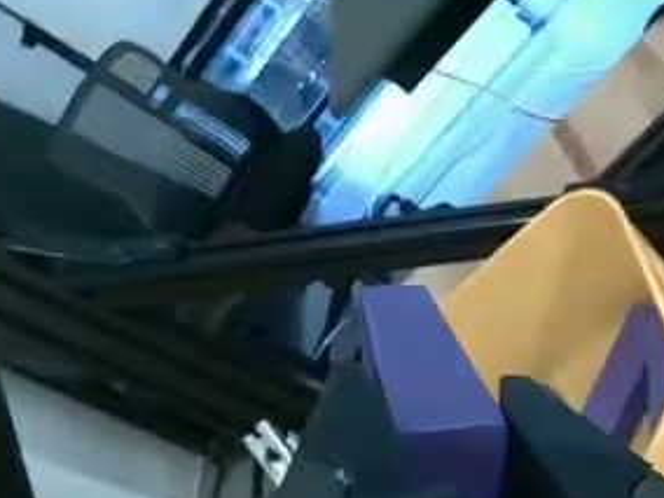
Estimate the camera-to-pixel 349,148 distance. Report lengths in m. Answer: 2.96
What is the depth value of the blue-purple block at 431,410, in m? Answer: 0.09
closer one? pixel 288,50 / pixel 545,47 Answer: pixel 545,47
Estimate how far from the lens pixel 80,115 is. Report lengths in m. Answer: 2.42
